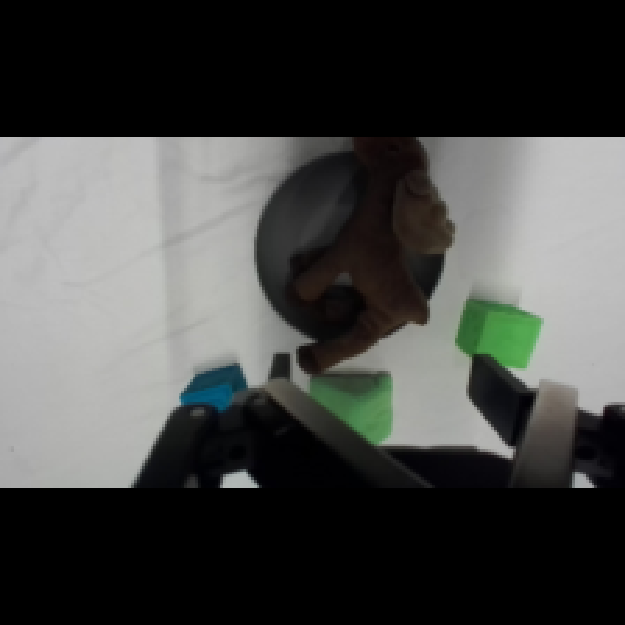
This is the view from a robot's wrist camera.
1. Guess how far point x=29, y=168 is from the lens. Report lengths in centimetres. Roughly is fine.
35 centimetres
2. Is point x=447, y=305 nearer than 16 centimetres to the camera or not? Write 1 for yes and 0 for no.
0
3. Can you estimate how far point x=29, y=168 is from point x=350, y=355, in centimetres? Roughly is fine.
38 centimetres
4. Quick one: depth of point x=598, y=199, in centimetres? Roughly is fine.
36 centimetres
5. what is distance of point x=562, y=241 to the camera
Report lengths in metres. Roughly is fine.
0.37 metres
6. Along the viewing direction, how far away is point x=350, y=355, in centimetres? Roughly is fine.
32 centimetres
